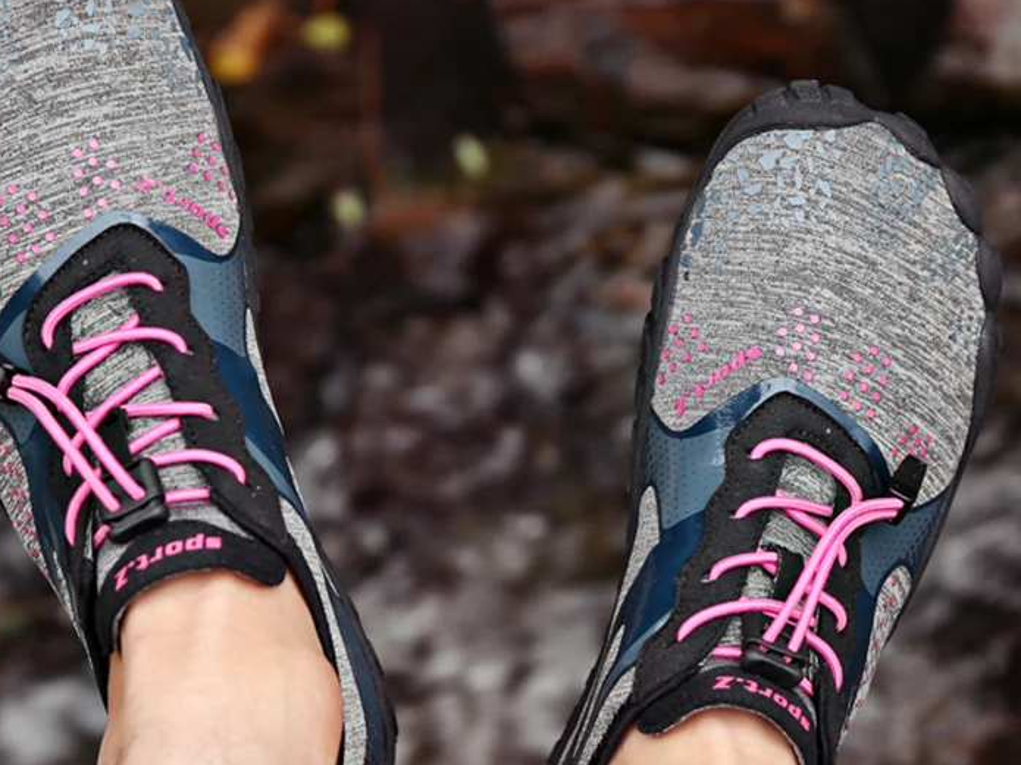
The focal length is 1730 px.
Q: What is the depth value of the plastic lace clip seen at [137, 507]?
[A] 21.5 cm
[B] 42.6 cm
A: B
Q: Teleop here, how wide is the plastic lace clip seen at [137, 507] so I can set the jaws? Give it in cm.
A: 1.6 cm
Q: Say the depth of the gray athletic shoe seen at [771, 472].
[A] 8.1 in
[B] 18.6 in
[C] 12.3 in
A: B
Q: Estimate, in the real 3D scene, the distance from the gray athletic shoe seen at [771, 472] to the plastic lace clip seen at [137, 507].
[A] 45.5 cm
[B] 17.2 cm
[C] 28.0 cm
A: B
